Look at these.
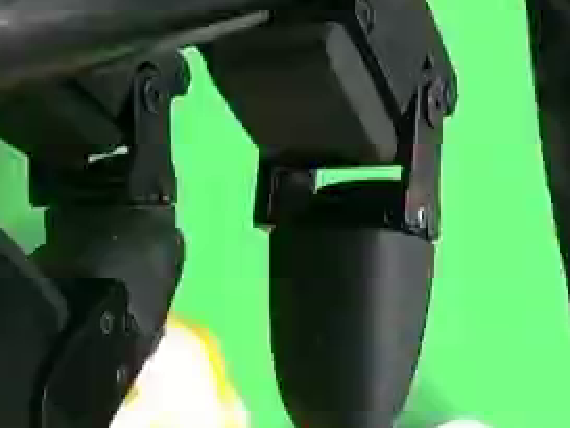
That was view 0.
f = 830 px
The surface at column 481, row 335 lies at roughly 41.8 centimetres from the camera.
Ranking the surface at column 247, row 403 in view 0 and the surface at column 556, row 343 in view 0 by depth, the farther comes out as the surface at column 556, row 343 in view 0.
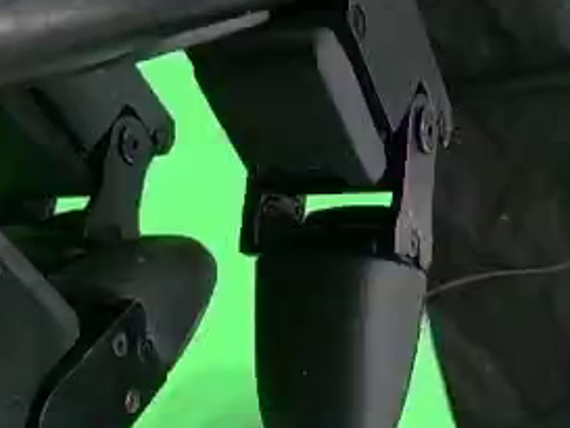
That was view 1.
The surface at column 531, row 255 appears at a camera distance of 97.3 centimetres.
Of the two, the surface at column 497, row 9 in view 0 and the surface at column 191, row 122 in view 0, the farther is the surface at column 497, row 9 in view 0.
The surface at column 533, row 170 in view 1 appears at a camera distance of 93.9 centimetres.
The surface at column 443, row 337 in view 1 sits 106.2 centimetres from the camera.
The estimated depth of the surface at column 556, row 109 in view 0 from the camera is 94.1 centimetres.
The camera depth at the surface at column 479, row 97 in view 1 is 93.0 centimetres.
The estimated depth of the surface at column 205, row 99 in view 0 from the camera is 26.3 centimetres.
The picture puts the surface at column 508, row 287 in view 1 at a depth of 99.8 centimetres.
